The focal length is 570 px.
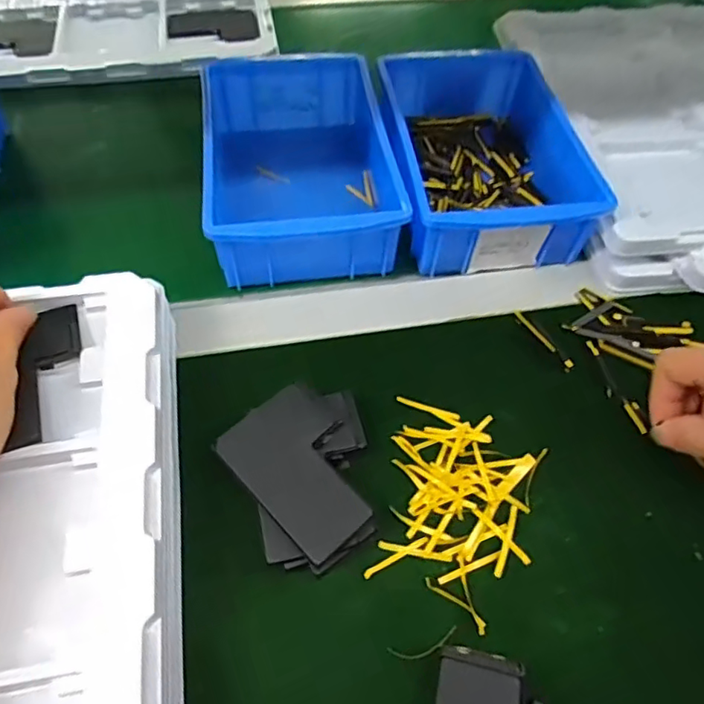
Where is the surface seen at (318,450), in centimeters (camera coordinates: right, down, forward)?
(-1.8, 5.5, 31.4)

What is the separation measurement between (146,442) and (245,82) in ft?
1.083

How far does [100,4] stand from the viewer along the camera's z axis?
0.605m

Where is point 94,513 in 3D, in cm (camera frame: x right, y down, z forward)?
(-12.3, 7.7, 27.1)

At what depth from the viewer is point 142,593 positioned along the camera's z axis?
248 millimetres

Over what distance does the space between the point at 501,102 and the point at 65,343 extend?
42.1cm

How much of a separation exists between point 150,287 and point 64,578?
164 millimetres

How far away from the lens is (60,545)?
0.264 metres

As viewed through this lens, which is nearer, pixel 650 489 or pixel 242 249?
pixel 650 489

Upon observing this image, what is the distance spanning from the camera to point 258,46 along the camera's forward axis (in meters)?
0.569

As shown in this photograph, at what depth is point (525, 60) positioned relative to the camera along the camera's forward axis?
1.598 ft

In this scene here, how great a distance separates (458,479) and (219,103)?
0.362 meters

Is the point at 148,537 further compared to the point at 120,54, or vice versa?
the point at 120,54

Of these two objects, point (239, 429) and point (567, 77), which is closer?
point (239, 429)

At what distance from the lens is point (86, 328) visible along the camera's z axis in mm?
334

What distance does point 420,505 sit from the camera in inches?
12.43

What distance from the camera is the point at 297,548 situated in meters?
0.285

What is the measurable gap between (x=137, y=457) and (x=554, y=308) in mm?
292

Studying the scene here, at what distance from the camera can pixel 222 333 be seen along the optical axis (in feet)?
1.270

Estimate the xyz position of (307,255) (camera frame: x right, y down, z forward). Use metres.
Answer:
(-0.030, -0.066, 0.386)

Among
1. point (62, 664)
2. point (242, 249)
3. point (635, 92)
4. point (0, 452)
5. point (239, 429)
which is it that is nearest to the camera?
point (62, 664)

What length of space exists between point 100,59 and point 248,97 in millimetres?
179

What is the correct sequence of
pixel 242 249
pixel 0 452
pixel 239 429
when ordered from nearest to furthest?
pixel 0 452
pixel 239 429
pixel 242 249
